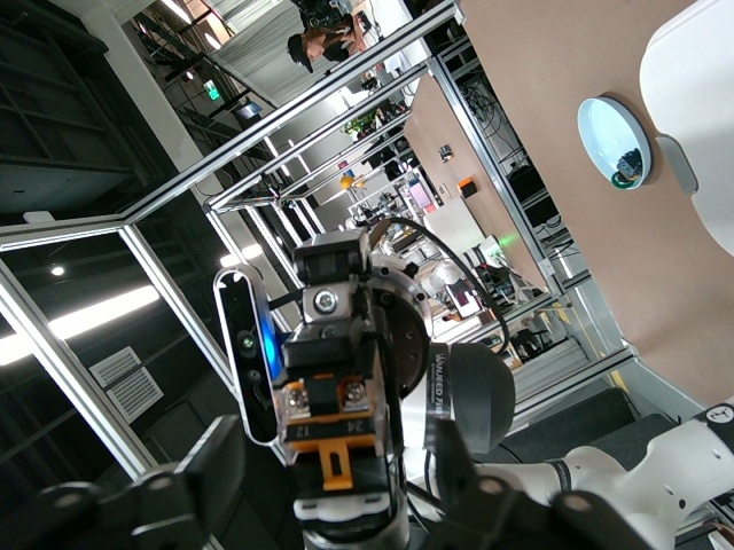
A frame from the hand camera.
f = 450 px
**Question:** Which is closer to the camera if you compare the switch near (x=334, y=429) and the surface at (x=351, y=245)?
**Answer:** The switch near (x=334, y=429).

**Question:** Could you estimate how far the surface at (x=717, y=270) is from the camera?
**Answer:** 0.747 metres.

**Question:** closest to cam between the surface at (x=318, y=339) and the surface at (x=109, y=407)?
**Answer:** The surface at (x=318, y=339).

**Question:** how far away is the surface at (x=93, y=386) from the camera in this shot
**Answer:** 0.925 metres.

**Question:** Please tell me the depth of the surface at (x=462, y=392) as seen from the camera.
**Answer:** 0.325 metres.

